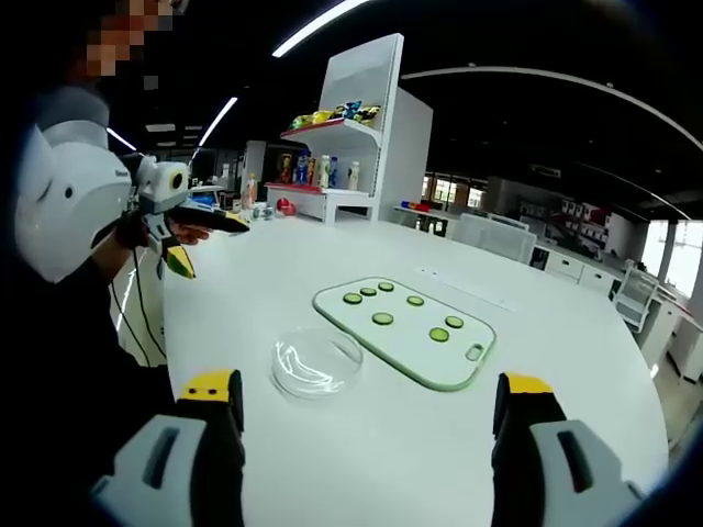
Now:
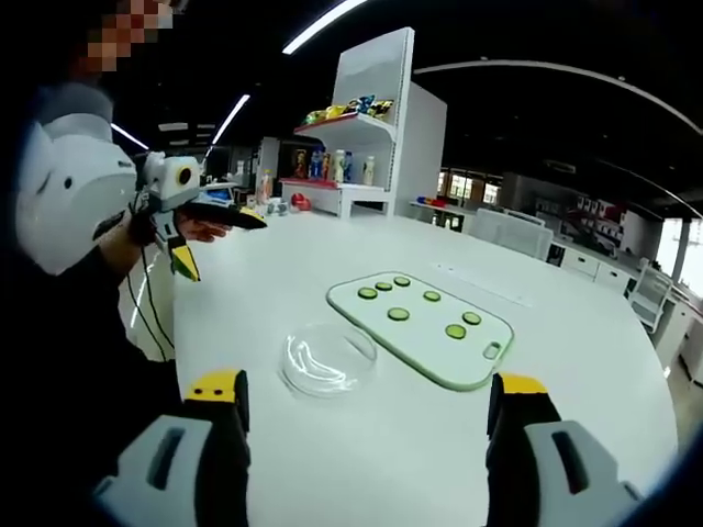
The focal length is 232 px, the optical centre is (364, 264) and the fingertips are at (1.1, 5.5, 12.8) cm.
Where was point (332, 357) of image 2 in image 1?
[319, 360]
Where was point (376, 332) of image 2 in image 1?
[361, 336]
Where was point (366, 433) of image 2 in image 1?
[354, 432]
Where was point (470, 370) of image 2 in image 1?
[453, 371]
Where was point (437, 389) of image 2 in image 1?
[421, 390]
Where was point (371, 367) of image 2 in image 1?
[358, 369]
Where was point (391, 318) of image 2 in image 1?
[376, 323]
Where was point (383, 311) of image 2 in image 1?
[368, 315]
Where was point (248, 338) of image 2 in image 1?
[236, 340]
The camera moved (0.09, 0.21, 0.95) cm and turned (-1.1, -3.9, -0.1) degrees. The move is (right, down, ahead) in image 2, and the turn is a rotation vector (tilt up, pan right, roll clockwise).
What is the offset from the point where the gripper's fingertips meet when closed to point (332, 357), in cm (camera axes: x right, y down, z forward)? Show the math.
Match in image 1: (319, 360)
Lens distortion: small
Without the rotation = (319, 360) rotated by (1.1, 3.9, 0.1) degrees = (335, 354)
Parallax in x = 335 - 332 = 3 px, too small to triangulate
Estimated depth ~ 25.1 cm
Right of the camera ~ -3.7 cm
Down from the camera ~ 10.7 cm
From the fingertips = (right, down, depth) - fingertips = (-3.7, 10.7, 25.1) - (1.1, 5.5, 12.8) = (-4.8, 5.2, 12.3) cm
If I closed now, would that point be between the fingertips? no
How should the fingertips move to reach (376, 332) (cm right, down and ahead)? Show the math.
Match in image 1: (361, 336)
Lens distortion: small
Without the rotation = (361, 336) rotated by (1.1, 3.9, 0.1) degrees = (377, 331)
Parallax in x = 377 - 376 = 1 px, too small to triangulate
Estimated depth ~ 29.7 cm
Right of the camera ~ 1.5 cm
Down from the camera ~ 8.9 cm
From the fingertips = (right, down, depth) - fingertips = (1.5, 8.9, 29.7) - (1.1, 5.5, 12.8) = (0.4, 3.4, 16.9) cm
If I closed now, would that point be between the fingertips? no
